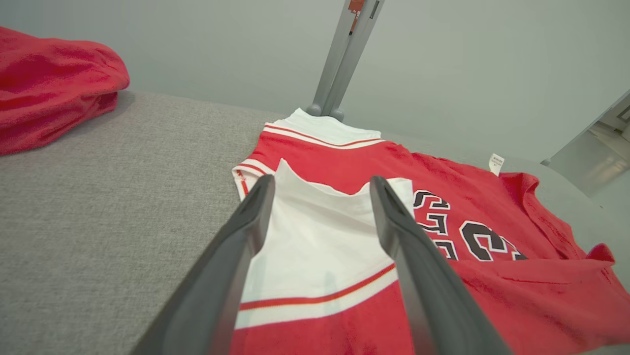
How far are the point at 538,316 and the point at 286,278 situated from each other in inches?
7.60

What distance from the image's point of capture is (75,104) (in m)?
0.183

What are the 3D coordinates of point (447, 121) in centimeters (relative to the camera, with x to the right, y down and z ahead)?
(41.1, -14.8, 73.5)

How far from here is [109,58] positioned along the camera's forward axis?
0.760ft

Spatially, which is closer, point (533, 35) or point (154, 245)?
point (154, 245)

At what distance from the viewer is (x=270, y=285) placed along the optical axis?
14.8 cm

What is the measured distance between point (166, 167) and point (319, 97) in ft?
1.595

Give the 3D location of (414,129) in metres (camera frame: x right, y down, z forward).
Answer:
(0.309, -0.122, 0.743)

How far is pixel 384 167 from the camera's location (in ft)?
0.898

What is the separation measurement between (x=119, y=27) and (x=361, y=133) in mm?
517

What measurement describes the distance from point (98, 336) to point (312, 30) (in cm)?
55.9

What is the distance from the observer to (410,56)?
1.897ft

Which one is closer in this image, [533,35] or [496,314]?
[496,314]

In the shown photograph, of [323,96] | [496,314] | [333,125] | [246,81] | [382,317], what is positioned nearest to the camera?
[382,317]

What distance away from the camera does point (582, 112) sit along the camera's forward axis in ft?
2.560

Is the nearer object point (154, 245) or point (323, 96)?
point (154, 245)

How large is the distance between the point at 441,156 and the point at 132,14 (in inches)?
24.29

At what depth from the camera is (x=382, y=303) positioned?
15.3 cm

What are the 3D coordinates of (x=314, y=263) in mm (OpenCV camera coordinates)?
(0, 65, 164)

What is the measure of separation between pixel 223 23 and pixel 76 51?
0.335 m

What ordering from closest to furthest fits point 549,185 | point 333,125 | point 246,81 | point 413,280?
point 413,280
point 333,125
point 549,185
point 246,81

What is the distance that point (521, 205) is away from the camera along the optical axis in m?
0.314

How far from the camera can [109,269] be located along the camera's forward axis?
0.135m
